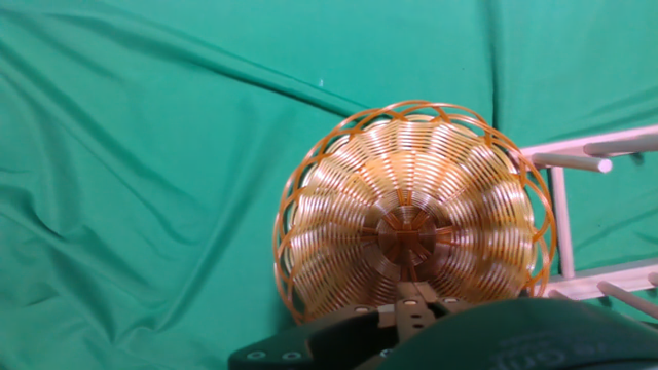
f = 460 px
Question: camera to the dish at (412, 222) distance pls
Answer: 38.6 cm.

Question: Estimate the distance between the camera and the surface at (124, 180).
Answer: 37.5 cm.

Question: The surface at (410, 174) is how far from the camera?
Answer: 38.1 cm.

